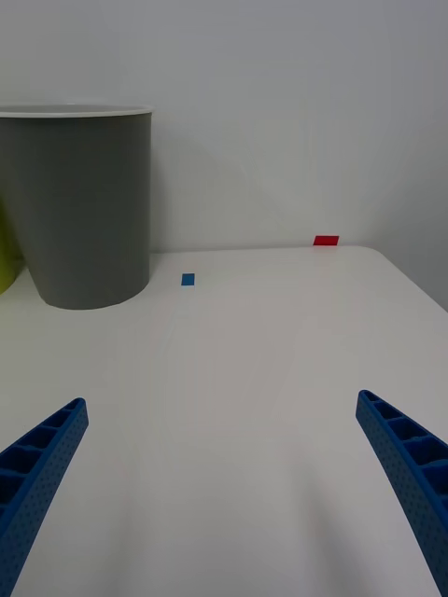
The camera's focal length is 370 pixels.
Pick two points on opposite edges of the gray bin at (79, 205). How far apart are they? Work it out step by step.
True size: about 30.1 cm
Edge pixels: (76, 105), (76, 309)
Size in the image = 309 - 105 = 204 px
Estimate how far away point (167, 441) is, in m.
0.311
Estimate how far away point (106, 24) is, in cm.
48.4
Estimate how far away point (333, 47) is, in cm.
48.9
